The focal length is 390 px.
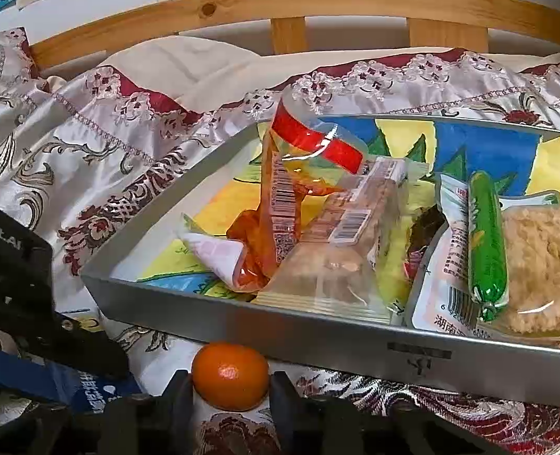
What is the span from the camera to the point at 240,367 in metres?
0.13

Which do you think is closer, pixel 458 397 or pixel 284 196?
pixel 458 397

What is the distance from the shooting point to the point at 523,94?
353 millimetres

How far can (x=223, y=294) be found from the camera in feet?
0.69

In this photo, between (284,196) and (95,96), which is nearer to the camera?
(284,196)

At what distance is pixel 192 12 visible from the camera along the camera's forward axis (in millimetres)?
497

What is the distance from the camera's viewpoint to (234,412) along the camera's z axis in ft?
0.42

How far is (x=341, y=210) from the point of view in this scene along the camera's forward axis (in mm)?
206

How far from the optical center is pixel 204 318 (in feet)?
0.55

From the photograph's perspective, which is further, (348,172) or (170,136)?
(170,136)

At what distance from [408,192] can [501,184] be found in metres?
0.10

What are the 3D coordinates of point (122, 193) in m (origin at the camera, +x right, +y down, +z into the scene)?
(-0.130, -0.031, 0.309)

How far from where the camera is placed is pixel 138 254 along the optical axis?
0.24 metres

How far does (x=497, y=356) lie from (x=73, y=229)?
33.8cm

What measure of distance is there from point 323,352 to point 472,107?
0.35m

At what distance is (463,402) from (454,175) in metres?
0.21

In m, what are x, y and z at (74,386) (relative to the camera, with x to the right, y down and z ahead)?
(-0.087, 0.066, 0.139)

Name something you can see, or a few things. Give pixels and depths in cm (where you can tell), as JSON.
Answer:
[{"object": "sachet", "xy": [94, 391], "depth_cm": 14.2}, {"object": "silver tray", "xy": [279, 336], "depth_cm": 15.2}, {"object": "small tangerine", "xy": [230, 376], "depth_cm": 12.8}, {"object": "clear-wrapped cake", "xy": [336, 253]}, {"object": "orange wrapper", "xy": [279, 222], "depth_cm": 19.9}, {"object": "green sausage", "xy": [487, 248], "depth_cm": 15.0}]
